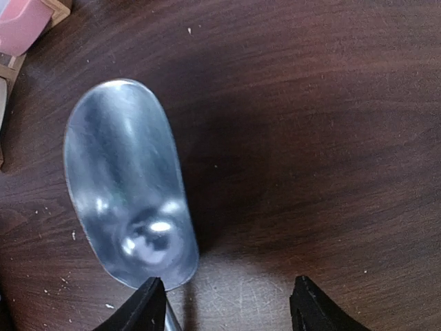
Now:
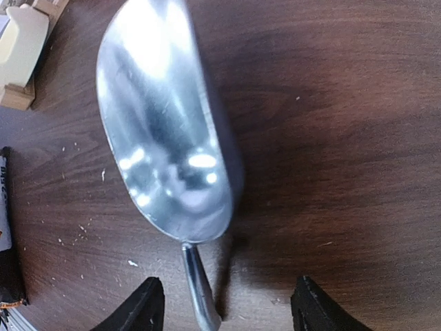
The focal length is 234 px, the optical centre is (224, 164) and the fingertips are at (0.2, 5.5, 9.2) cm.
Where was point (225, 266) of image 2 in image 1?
[189, 311]
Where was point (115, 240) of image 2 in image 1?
[92, 288]
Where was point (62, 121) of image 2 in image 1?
[32, 186]
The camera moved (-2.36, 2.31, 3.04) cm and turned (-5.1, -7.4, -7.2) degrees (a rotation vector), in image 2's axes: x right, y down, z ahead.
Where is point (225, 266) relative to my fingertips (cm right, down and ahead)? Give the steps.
Match in image 1: (189, 311)
Lens distortion: too large to triangulate
Depth: about 12.3 cm
Right of the camera: about 0.1 cm
Down from the camera: about 5.8 cm
Offset = (right, down, depth) - fingertips = (0.1, 5.8, 12.3) - (0.2, 5.5, 9.2) = (-0.1, 0.3, 3.1) cm
Between the fingers? no
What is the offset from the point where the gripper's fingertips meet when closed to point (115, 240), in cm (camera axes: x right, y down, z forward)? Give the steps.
Match in image 1: (92, 288)
Lens distortion: too large to triangulate
Depth: about 15.3 cm
Right of the camera: about -8.0 cm
Down from the camera: about 5.6 cm
Offset = (right, down, depth) - fingertips = (-8.0, 5.6, 15.3) - (0.2, 5.5, 9.2) = (-8.2, 0.1, 6.1) cm
Between the fingers? no
